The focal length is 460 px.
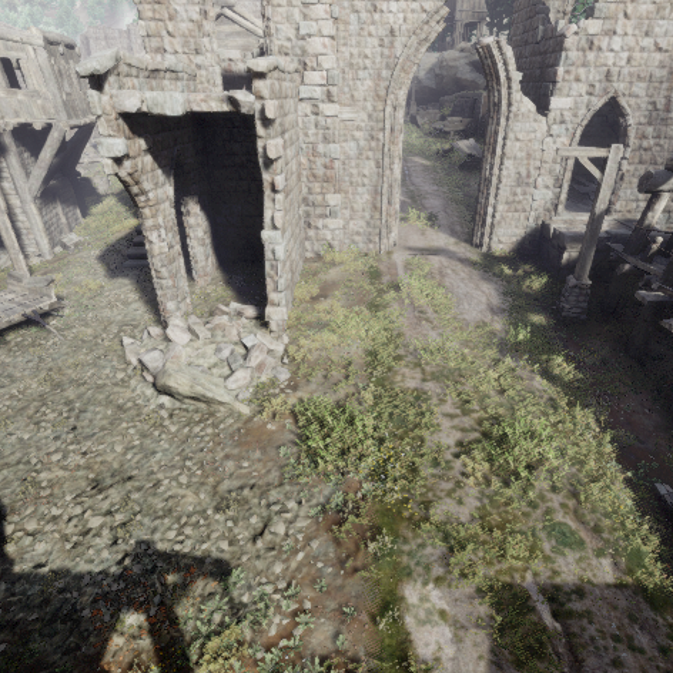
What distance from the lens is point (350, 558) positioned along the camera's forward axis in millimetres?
7476

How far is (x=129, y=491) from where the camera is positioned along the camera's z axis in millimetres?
8776

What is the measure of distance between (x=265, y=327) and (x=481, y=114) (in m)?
30.1

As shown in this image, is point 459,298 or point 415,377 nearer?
point 415,377

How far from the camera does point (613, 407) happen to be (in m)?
10.3

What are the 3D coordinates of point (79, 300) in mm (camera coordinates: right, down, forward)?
(-8779, -1226, 15994)

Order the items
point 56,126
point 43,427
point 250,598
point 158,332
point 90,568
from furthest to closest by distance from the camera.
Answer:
point 56,126 > point 158,332 > point 43,427 > point 90,568 > point 250,598

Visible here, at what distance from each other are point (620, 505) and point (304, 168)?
13.4 m

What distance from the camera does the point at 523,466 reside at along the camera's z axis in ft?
28.9

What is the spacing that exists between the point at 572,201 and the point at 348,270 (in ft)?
33.1

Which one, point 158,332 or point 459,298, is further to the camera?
point 459,298

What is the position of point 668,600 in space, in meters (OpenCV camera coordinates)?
(5.02, 4.01, 6.65)

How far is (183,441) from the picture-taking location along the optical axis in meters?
9.79

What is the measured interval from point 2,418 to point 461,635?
10.7m

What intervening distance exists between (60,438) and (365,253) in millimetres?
11686

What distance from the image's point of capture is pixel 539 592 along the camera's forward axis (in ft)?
22.3

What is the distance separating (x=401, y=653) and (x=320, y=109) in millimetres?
14755

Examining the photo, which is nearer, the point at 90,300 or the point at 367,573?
the point at 367,573

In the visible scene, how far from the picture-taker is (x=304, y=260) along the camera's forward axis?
1720cm

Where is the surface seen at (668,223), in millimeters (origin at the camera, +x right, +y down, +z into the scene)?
(12403, -4221, 16649)

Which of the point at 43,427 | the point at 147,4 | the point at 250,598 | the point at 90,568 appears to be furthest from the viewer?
the point at 147,4

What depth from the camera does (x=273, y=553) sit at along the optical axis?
24.9 ft

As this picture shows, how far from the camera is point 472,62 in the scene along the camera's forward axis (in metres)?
42.4
